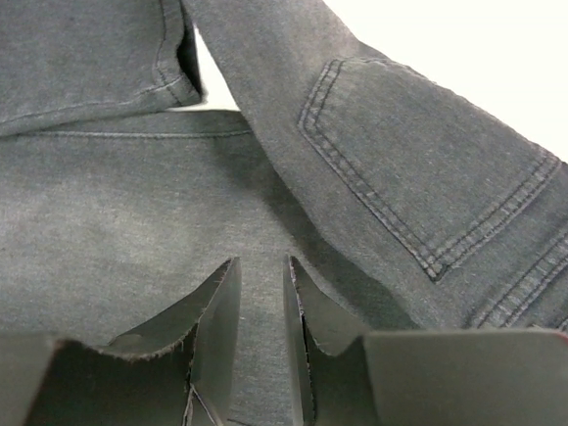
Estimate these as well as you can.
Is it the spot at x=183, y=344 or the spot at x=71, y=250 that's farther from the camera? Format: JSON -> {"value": "spot at x=71, y=250"}
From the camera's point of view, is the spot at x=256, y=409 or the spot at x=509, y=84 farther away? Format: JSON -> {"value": "spot at x=509, y=84"}
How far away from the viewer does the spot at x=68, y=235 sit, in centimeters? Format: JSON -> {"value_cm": 22.1}
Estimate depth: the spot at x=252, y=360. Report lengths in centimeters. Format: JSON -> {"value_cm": 20.2}
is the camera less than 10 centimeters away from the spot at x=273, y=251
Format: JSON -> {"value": false}
